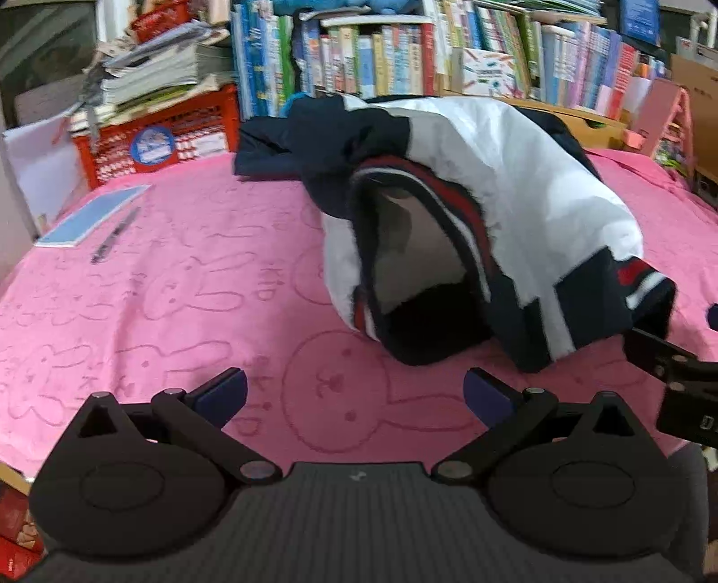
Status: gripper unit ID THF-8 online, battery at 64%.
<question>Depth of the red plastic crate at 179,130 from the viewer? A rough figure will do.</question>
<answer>495 millimeters.</answer>
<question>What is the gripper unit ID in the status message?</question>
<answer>THF-8</answer>
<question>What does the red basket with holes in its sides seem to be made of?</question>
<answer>Plastic</answer>
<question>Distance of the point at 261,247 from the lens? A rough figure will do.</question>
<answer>It's about 282 millimeters away.</answer>
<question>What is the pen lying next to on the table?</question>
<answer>A light blue notebook</answer>
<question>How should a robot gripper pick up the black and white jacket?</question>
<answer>Pinch a fold of the fabric firmly and lift it slowly so that it doesn't snag or drag other things along.</answer>
